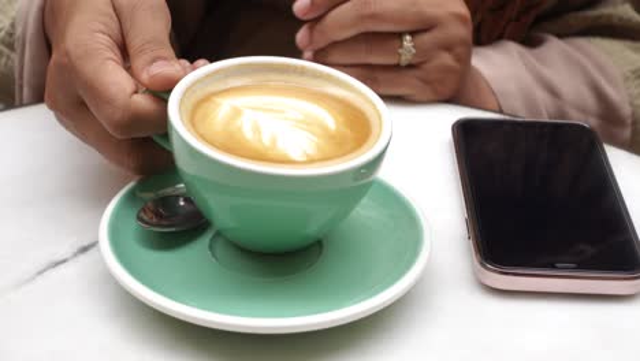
* **the green coffee cup grip opening:** 9.1 cm
* **length of the cup rim:** 9.9 cm
* **longest extent of the coffee foam:** 9.2 cm
* **object length the green saucer:** 14.4 cm
* **estimated 3D distance, the coffee foam located at (281, 116) to the green saucer located at (267, 278):** 7.5 cm
* **point-to-point distance the metal spoon located at (170, 214)–the cup rim located at (274, 168):** 9.2 cm
